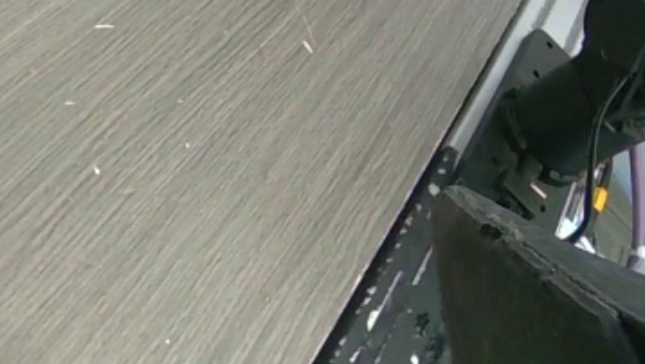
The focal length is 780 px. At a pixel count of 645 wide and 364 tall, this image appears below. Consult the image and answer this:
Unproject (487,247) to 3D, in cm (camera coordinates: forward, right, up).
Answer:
(12.3, 2.4, -1.0)

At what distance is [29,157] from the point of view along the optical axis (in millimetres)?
312

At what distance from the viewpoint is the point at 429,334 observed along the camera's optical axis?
405 mm

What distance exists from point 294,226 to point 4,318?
5.81 inches

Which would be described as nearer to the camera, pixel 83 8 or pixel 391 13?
pixel 83 8

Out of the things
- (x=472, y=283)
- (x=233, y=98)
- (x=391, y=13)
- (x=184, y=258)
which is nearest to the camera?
(x=472, y=283)

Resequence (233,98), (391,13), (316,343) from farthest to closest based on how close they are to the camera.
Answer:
(391,13), (233,98), (316,343)

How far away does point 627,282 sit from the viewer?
10.1cm

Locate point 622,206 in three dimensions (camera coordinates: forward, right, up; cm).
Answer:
(55.3, 19.7, -1.4)

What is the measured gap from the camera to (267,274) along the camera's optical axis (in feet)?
1.184

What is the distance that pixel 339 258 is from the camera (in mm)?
390

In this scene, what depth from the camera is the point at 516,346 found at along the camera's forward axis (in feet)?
0.370

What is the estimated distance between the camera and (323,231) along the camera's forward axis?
0.391 m

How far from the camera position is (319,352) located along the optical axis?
36.6 cm

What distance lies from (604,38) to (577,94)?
1.64 inches

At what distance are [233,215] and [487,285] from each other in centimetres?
24.9

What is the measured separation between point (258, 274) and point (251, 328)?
0.026 m

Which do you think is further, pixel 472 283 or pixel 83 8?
pixel 83 8

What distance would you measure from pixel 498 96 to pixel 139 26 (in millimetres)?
246

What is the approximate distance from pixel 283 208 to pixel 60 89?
121 millimetres

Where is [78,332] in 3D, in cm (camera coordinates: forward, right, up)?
(29.7, -9.4, -5.8)

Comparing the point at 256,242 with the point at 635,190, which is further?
the point at 635,190

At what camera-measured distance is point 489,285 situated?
4.80 inches
